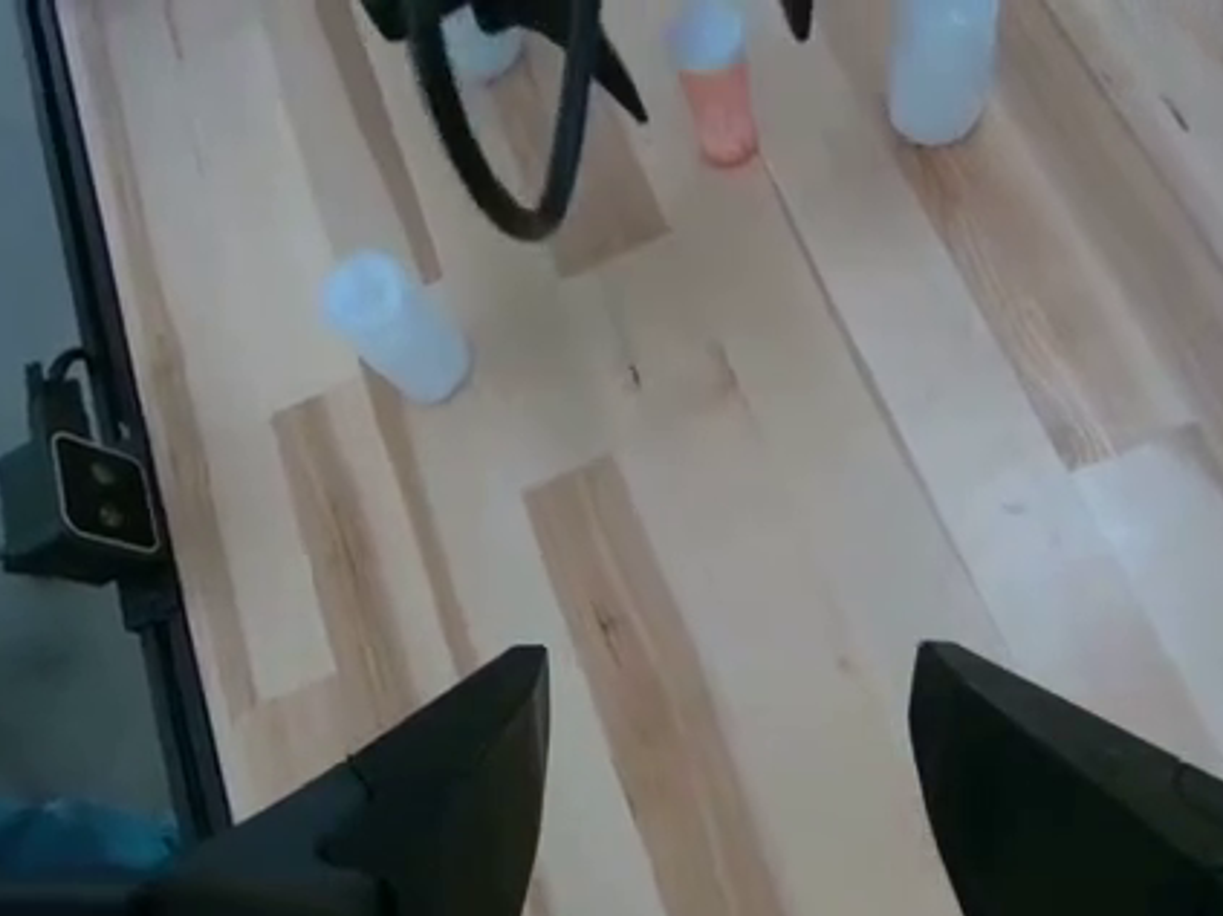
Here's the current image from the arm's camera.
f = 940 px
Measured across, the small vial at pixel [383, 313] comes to 32 millimetres.
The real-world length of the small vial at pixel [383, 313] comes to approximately 62 millimetres.
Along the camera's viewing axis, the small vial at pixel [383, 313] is 311 millimetres out.
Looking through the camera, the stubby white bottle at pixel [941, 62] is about 307 millimetres away.
